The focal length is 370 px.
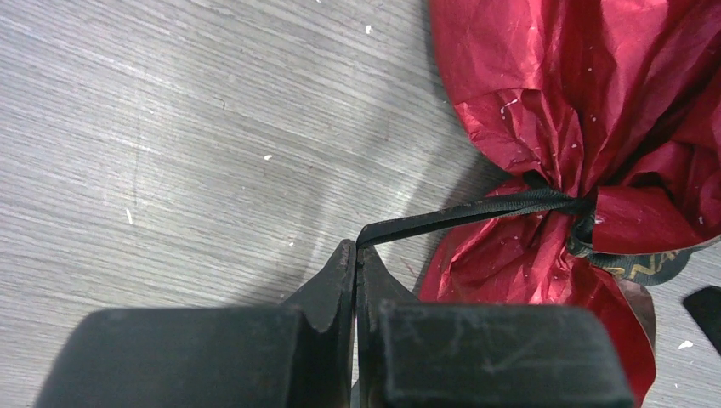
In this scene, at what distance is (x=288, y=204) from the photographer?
0.18m

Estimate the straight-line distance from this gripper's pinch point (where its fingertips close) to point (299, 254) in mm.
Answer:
49

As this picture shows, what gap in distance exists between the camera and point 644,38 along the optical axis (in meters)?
0.12

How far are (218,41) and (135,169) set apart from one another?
0.221 feet

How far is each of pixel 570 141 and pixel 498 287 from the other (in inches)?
2.61

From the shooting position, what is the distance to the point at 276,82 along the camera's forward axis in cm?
16.2

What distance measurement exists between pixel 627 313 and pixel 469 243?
0.225ft

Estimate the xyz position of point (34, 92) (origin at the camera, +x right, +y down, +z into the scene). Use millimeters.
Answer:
(-132, -46, 147)

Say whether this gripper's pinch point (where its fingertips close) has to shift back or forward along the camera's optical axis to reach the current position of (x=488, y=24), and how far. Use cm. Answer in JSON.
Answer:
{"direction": "back", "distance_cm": 2.1}

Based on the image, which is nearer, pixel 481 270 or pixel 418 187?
pixel 481 270

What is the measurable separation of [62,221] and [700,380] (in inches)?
16.81

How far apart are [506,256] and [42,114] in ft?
0.68

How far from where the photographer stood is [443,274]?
0.17 m

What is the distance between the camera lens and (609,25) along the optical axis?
120 millimetres

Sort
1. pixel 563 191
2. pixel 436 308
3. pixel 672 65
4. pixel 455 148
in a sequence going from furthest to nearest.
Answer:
pixel 455 148 → pixel 563 191 → pixel 672 65 → pixel 436 308

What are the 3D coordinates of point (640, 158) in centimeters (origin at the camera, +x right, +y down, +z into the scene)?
(10.6, -1.8, 13.7)

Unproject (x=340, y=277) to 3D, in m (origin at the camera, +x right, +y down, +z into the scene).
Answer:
(-0.005, 0.020, 0.102)

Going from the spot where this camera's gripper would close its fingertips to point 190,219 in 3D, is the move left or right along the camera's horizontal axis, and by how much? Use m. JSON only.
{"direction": "left", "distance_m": 0.079}

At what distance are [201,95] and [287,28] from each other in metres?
0.05

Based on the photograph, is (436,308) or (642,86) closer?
(436,308)

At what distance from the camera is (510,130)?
153mm

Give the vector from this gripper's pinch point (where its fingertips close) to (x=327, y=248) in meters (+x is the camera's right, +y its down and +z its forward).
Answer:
(-0.014, 0.004, 0.041)

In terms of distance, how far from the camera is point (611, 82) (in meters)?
0.13

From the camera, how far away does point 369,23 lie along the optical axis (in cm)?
16.1

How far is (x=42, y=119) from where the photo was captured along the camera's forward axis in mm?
151

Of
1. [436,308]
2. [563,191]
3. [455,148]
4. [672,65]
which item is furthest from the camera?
[455,148]
